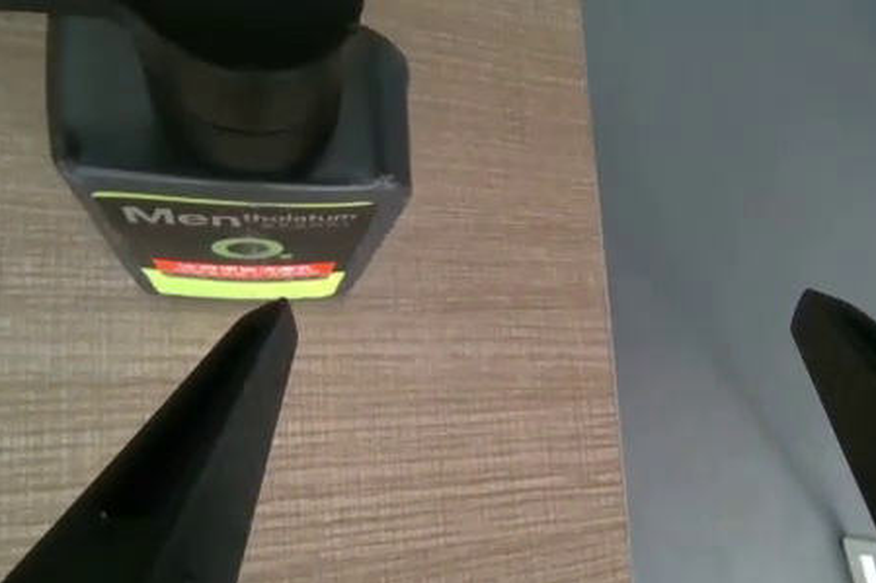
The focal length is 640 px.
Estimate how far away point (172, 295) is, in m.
0.204
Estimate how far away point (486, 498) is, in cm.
23.1
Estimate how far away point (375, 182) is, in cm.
13.7
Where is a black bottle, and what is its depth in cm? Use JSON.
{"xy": [227, 100], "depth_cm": 10.6}
